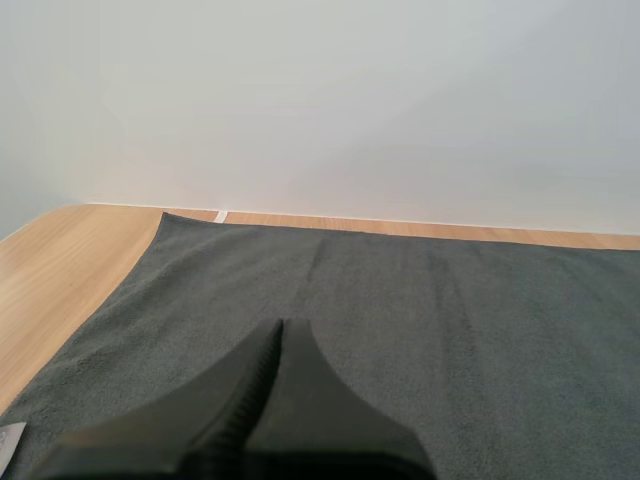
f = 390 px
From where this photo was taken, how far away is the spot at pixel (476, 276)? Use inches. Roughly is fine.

15 in

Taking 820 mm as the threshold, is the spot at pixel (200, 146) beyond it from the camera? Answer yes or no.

no

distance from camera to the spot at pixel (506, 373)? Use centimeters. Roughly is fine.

29 cm

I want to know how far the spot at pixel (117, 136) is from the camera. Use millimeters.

452 mm

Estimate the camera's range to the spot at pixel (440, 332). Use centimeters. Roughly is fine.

32 cm

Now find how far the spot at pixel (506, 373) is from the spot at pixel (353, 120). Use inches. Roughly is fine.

12 in

